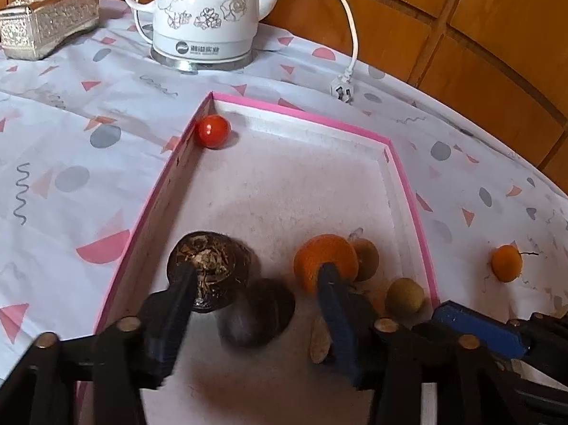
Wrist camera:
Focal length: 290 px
- If this picture were rotated 90 degrees clockwise, which of the cherry tomato at [214, 127] or the white kettle would be further left?
A: the white kettle B: the cherry tomato
- B
- If I tell someone to run a cable straight from the camera to one object, which needs less cable, the orange at [326, 248] or the cherry tomato at [214, 127]?
A: the cherry tomato B: the orange
- B
- If the camera focused exactly on the white kettle, would the orange at [326, 248] be blurred because it lies in front of the focus or behind the focus?
A: behind the focus B: in front of the focus
- B
- A tray lid slides in from the camera's right side. Which is hidden first: the orange at [326, 248] or the white kettle?
A: the white kettle B: the orange
- B
- If this picture were rotated 90 degrees clockwise, which of the white kettle or the orange at [326, 248] would be further left?
A: the white kettle B: the orange
- B
- Would shifting the orange at [326, 248] to the left, in the camera's view, reduce its clearance from the white kettle?
A: yes B: no
- A
